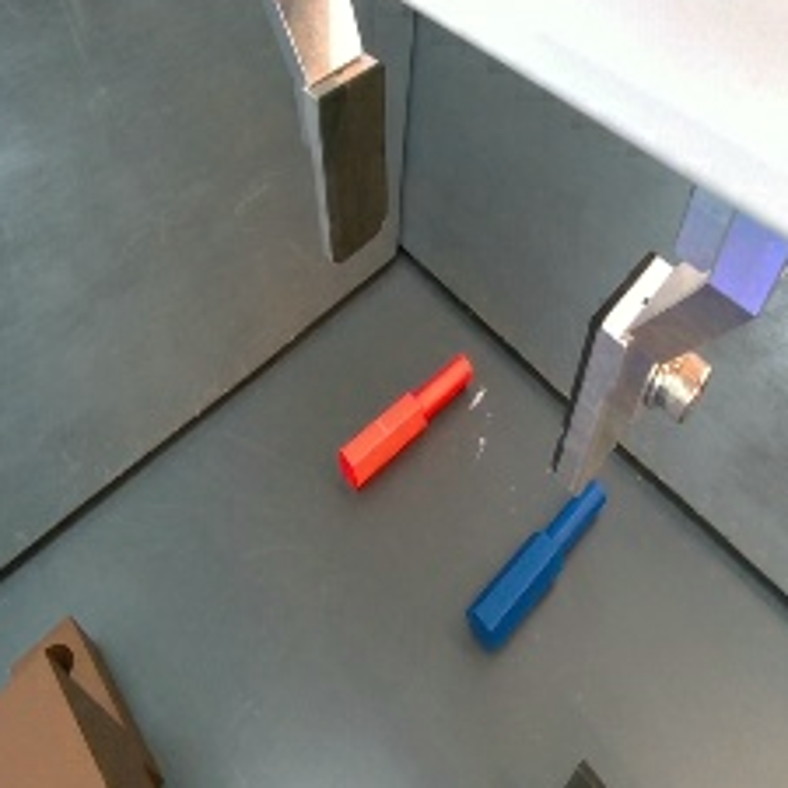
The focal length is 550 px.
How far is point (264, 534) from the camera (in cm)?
32.5
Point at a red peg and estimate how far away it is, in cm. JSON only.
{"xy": [411, 425], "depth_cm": 34.3}
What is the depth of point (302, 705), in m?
0.279
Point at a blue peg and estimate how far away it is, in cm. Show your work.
Location: (534, 565)
Endpoints: (520, 549), (555, 577)
Size in the image = √((555 − 520)² + (577 − 549)²) = 45 px
Actual size ≈ 2.3 cm
Distance = focal length × actual size ÷ size in the image = 550 × 2.3 ÷ 45 = 28.1 cm
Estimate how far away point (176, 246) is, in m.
0.348
